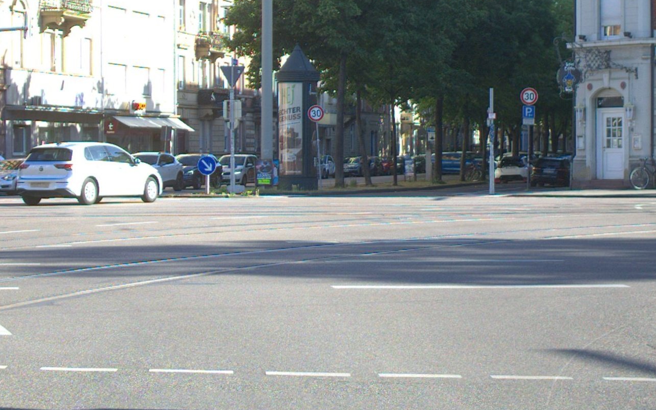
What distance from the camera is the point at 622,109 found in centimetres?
5946

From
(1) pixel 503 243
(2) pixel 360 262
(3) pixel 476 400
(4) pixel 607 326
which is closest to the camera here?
(3) pixel 476 400

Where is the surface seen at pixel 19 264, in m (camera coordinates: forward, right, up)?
(19.61, -3.47, -0.67)

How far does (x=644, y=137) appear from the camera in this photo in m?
58.3

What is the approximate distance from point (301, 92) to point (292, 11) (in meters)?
4.98

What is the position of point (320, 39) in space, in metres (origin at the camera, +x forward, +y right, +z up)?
(70.78, -0.29, 6.63)

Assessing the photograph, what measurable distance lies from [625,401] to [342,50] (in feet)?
200

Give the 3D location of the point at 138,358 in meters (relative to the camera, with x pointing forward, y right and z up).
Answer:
(11.37, -1.23, -0.99)

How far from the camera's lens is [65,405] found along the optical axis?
9473 millimetres

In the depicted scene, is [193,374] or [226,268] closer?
[193,374]

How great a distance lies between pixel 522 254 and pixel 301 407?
1239 cm

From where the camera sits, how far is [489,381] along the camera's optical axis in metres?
10.9

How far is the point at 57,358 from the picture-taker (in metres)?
11.4

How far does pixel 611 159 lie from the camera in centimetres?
5973

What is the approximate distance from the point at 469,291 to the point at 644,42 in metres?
42.6

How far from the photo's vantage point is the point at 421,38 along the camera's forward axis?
68314 millimetres

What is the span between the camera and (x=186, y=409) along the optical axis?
9443mm

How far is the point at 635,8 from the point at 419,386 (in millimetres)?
49698

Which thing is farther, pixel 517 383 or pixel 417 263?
pixel 417 263

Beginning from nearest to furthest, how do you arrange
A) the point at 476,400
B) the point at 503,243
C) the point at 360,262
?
the point at 476,400
the point at 360,262
the point at 503,243

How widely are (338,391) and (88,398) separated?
1.50m

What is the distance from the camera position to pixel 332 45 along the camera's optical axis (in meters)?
70.1

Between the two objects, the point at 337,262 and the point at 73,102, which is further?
the point at 73,102
